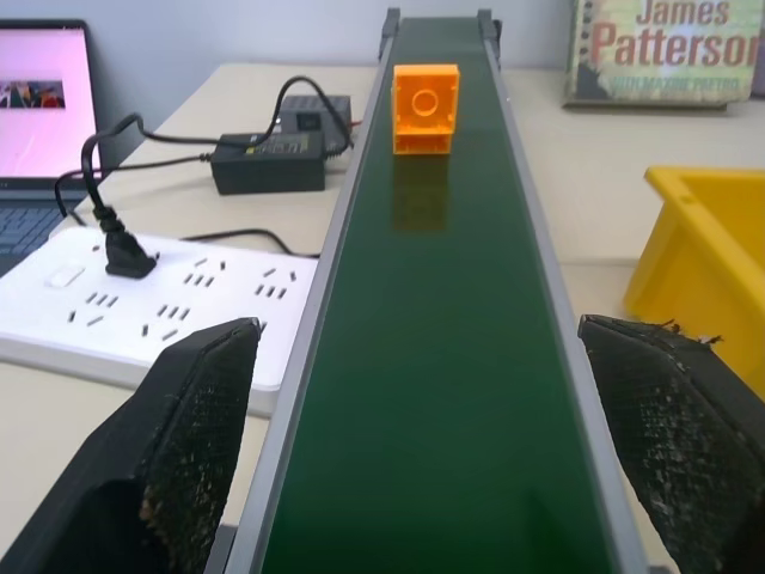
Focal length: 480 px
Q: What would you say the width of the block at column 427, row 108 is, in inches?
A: around 1.3 in
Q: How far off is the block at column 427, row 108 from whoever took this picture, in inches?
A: around 9.3 in
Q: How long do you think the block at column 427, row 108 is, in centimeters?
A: around 4.7 cm
